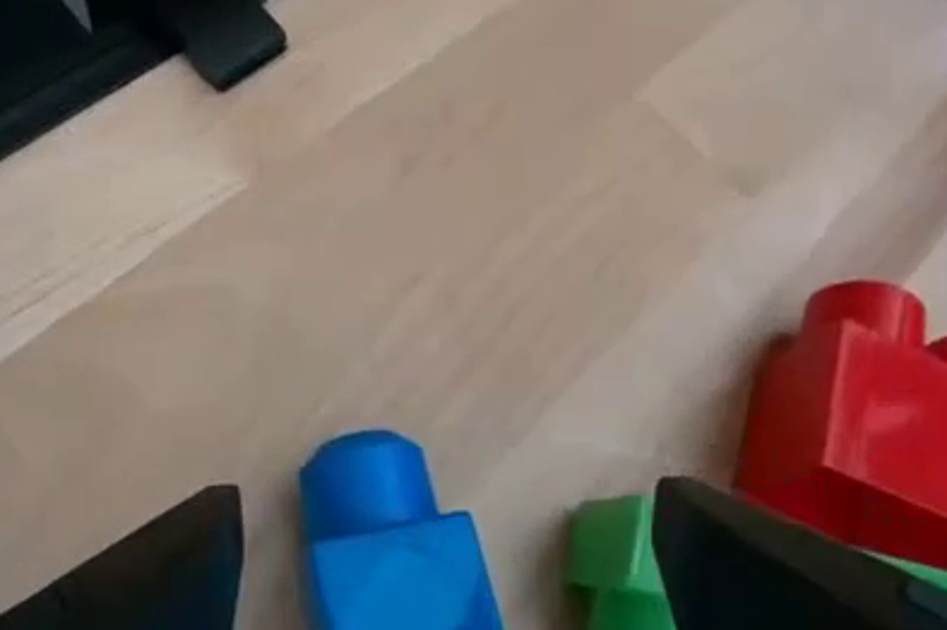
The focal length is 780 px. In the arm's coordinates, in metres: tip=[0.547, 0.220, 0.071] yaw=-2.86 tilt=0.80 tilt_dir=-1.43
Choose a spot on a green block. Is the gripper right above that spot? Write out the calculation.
Green block: pixel (638, 597)
Where the gripper would land: (391, 569)
Gap right in the picture ~ 0.051 m
Gap up in the picture ~ -0.002 m
Picture right, in the arm's axes = (cos(yaw), sin(yaw)) = (cos(-2.86), sin(-2.86)) = (-0.961, -0.278)
Picture up, in the arm's axes = (-sin(yaw), cos(yaw)) = (0.278, -0.961)
Move = gap right * picture right + gap up * picture up = 0.051 * (-0.961, -0.278) + (-0.002) * (0.278, -0.961) = (-0.050, -0.012) m
New position = tip + move = (0.547, 0.220) + (-0.050, -0.012) = (0.497, 0.208) m
Distance to move = sqrt((-0.050)**2 + (-0.012)**2) = 0.051 m
Lined up (within 0.02 m)? 0.051 >= 0.02, so no
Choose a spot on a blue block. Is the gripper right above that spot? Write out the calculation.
Blue block: pixel (407, 597)
Where the gripper would land: (391, 569)
Gap right in the picture ~ 0.004 m
Gap up in the picture ~ -0.005 m
Picture right, in the arm's axes = (cos(yaw), sin(yaw)) = (cos(-2.86), sin(-2.86)) = (-0.961, -0.278)
Picture up, in the arm's axes = (-sin(yaw), cos(yaw)) = (0.278, -0.961)
Move = gap right * picture right + gap up * picture up = 0.004 * (-0.961, -0.278) + (-0.005) * (0.278, -0.961) = (-0.005, 0.004) m
New position = tip + move = (0.547, 0.220) + (-0.005, 0.004) = (0.542, 0.224) m
Distance to move = sqrt((-0.005)**2 + 0.004**2) = 0.006 m
Lined up (within 0.02 m)? 0.006 < 0.02, so yes
